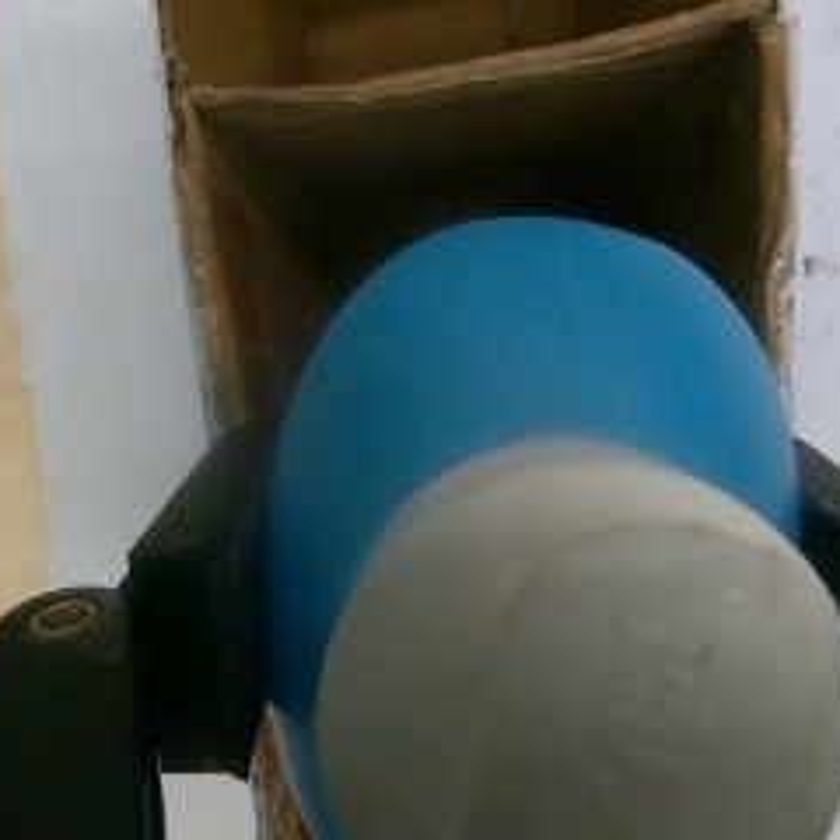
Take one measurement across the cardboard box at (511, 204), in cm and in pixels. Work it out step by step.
Actual size ≈ 9.6 cm
Opposite edges: (183, 215), (784, 195)
Apparent size = √((784 - 183)² + (215 - 195)²) = 601 px
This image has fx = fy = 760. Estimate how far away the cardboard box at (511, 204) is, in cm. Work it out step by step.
Depth = focal length · actual size / apparent size = 760 · 9.6 / 601 = 12.1 cm
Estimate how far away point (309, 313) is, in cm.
20.1
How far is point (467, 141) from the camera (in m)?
0.167
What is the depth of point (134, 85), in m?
0.271
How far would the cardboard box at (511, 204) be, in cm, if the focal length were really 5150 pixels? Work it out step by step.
Depth = focal length · actual size / apparent size = 5150 · 9.6 / 601 = 82.3 cm
